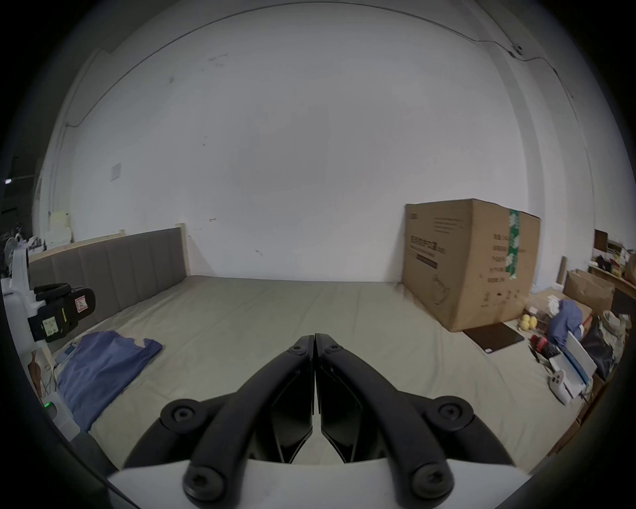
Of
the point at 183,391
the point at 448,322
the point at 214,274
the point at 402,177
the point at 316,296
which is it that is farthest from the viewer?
the point at 214,274

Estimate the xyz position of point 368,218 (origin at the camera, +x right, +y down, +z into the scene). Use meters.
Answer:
(0.301, -0.215, 1.081)

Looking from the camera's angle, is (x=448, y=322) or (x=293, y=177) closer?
(x=448, y=322)

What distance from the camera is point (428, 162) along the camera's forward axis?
96.4 cm

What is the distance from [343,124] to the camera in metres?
0.96

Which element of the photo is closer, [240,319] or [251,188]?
[240,319]

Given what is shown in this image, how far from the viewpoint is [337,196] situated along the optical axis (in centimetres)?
106.3

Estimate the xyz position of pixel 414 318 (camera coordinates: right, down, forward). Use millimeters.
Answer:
(400, 263, 692)

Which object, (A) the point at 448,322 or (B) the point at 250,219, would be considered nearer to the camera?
(A) the point at 448,322

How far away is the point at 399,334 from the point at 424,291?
0.34 meters

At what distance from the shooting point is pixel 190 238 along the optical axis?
1160 mm

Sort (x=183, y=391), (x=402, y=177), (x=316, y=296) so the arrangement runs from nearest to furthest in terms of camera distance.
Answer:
(x=183, y=391)
(x=316, y=296)
(x=402, y=177)

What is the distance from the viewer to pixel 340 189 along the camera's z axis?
105.4cm

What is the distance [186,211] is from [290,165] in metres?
0.81

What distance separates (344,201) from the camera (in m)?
1.07

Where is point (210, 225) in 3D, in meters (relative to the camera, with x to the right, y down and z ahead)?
(-0.731, -0.200, 1.135)

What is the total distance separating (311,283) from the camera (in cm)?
109.4

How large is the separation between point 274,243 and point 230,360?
30.79 inches

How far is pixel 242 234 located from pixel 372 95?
1.24m

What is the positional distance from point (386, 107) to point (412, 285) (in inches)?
43.60

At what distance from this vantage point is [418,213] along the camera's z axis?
0.90 metres

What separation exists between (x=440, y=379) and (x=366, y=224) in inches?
35.06

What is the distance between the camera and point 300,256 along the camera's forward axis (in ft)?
3.77
